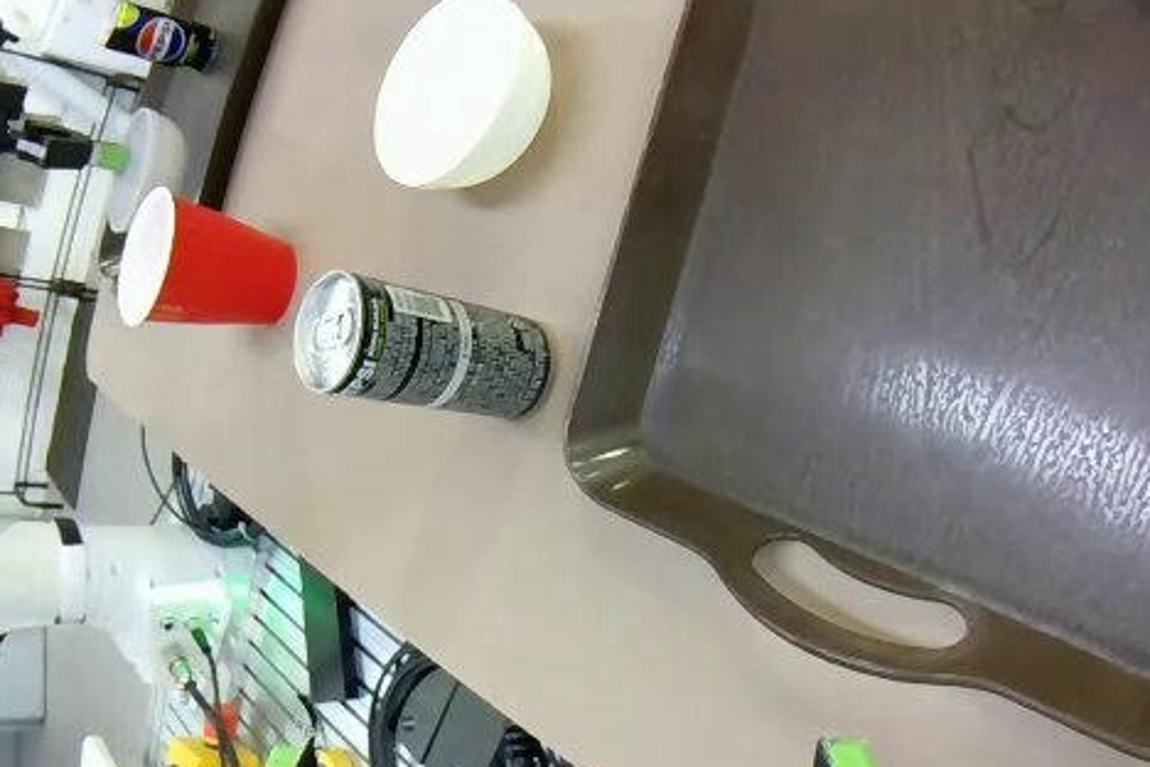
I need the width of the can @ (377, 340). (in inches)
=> 1.9 inches.
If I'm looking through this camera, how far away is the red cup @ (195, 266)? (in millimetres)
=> 545 millimetres.
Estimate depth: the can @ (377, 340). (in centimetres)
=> 35.1 centimetres.
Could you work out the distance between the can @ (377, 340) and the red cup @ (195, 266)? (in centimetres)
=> 27.1 centimetres.
